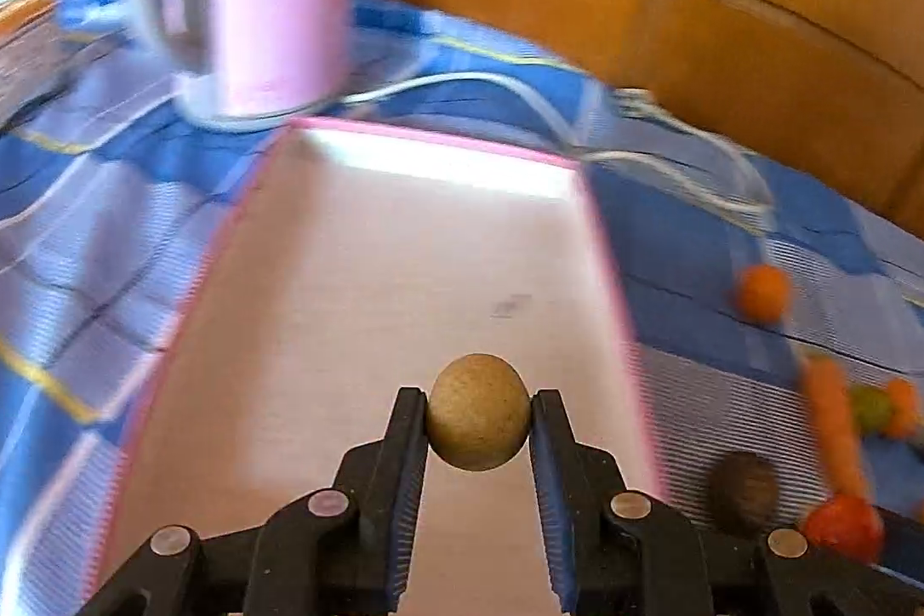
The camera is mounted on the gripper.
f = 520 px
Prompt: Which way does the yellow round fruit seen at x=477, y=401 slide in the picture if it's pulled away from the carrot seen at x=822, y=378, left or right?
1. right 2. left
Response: 2. left

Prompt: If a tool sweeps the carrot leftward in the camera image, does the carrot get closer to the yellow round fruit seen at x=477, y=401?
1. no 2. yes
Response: 2. yes

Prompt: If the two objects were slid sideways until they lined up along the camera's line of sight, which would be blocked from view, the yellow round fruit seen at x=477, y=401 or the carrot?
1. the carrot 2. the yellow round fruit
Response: 1. the carrot

